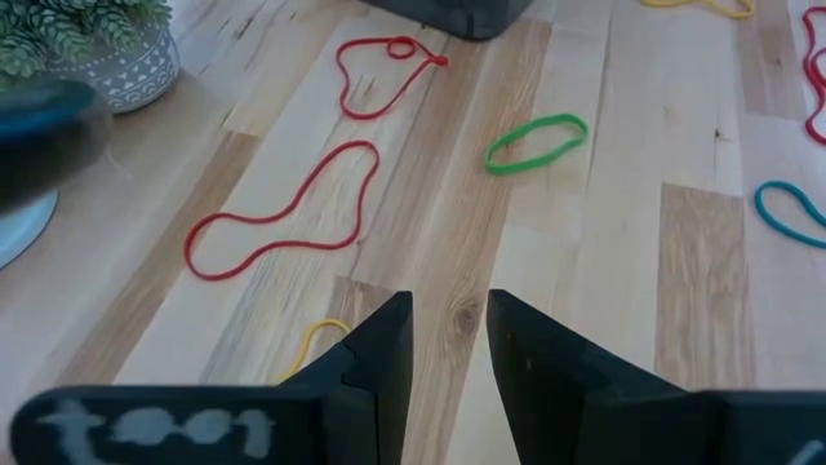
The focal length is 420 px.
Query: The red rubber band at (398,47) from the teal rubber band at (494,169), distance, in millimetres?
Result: 146
